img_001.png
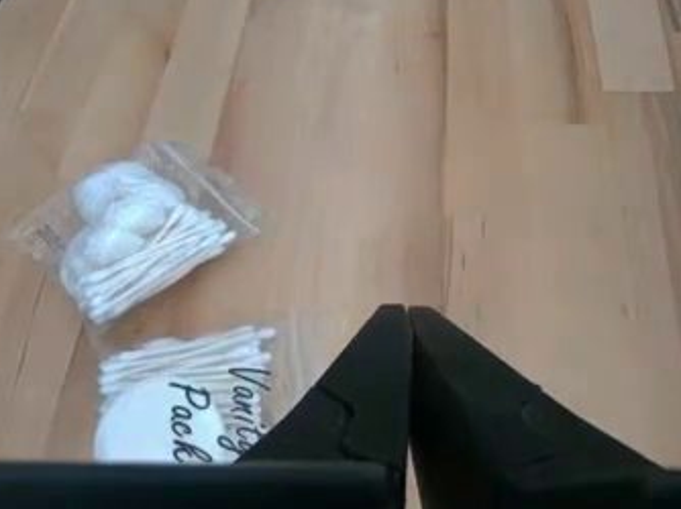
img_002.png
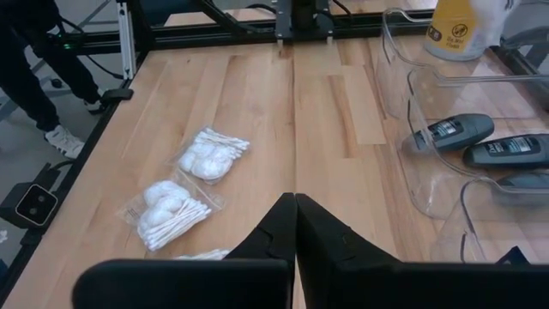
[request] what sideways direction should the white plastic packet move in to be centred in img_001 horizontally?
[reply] right
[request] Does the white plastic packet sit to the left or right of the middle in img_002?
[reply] left
